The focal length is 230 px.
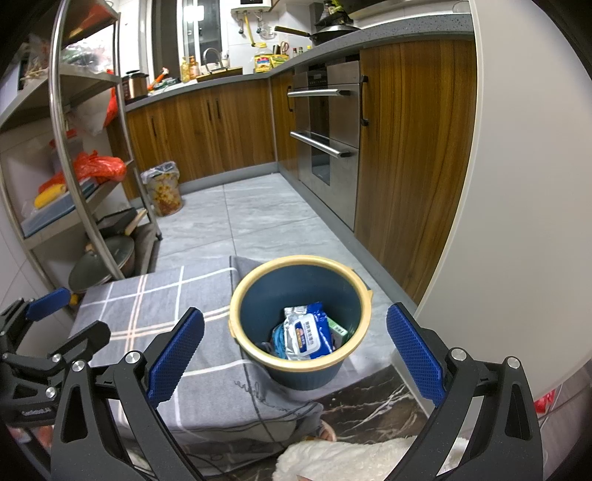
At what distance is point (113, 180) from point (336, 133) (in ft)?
2.663

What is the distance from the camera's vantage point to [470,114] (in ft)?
0.859

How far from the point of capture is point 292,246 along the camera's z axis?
3.177 ft

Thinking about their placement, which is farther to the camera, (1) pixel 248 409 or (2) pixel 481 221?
(1) pixel 248 409

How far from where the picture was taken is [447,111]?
0.307 meters

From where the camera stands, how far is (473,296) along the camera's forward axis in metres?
0.261

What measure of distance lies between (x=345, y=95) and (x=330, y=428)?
90.5 centimetres

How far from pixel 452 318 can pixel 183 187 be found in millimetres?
1720

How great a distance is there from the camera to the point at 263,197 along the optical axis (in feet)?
4.537

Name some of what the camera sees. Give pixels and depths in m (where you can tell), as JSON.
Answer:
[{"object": "oven", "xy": [326, 130], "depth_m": 0.799}, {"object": "bagged floor bin", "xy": [163, 189], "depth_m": 1.192}, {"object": "metal shelf rack", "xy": [66, 157]}, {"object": "white curved wall", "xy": [518, 185]}, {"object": "grey checked cloth", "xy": [155, 300], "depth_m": 0.457}]

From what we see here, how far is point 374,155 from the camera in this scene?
580 millimetres

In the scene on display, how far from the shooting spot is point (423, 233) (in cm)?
48.2

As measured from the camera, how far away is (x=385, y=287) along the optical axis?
0.717 m

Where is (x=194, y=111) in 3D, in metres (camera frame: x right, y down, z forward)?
(-0.685, -0.892, 1.225)

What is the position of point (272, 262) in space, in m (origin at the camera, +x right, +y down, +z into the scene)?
(-0.052, 0.040, 0.491)

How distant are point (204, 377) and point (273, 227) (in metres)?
0.845

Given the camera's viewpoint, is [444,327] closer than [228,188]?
Yes
